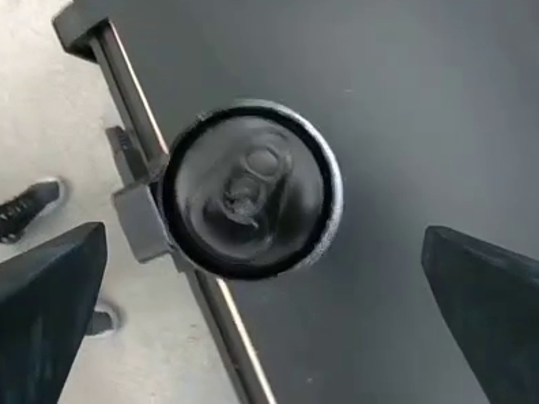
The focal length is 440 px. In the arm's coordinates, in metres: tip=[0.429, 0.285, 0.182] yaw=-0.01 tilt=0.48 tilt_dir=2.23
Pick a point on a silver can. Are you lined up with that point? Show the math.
Silver can: at (251, 191)
Spot straight below the gripper: (282, 226)
Gap right in the picture: about -0.009 m
Gap up in the picture: about 0.010 m
Picture right, in the arm's axes = (cos(yaw), sin(yaw)) = (cos(-0.01), sin(-0.01)) = (1.000, -0.010)
Picture up, in the arm's axes = (-sin(yaw), cos(yaw)) = (0.010, 1.000)
Move = gap right * picture right + gap up * picture up = -0.009 * (1.000, -0.010) + 0.010 * (0.010, 1.000) = (-0.009, 0.010) m
Target = tip + move = (0.429, 0.285) + (-0.009, 0.010) = (0.420, 0.295) m
Distance to move = sqrt((-0.009)^2 + 0.010^2) = 0.013 m
Lined up (within 0.02 m)? 0.013 < 0.02, so yes
